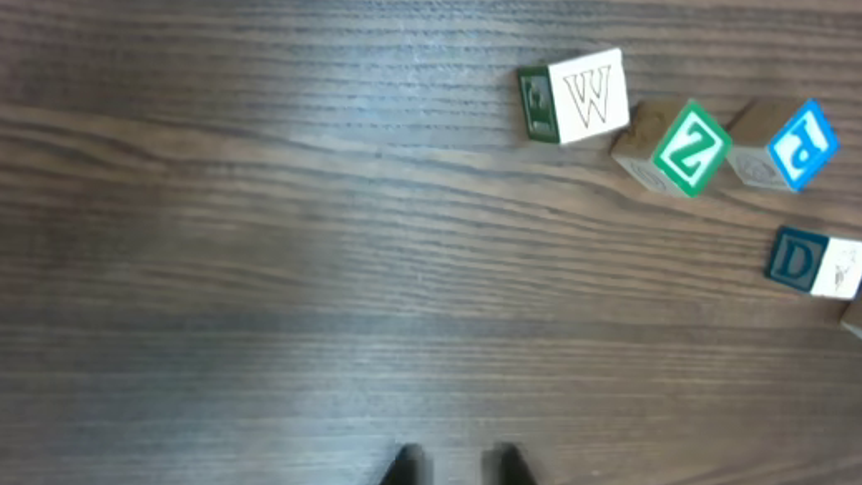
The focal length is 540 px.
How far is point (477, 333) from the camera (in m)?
0.25
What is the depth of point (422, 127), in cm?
21.7
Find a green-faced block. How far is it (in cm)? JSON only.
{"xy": [675, 145], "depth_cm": 21.8}
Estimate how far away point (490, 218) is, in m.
0.24
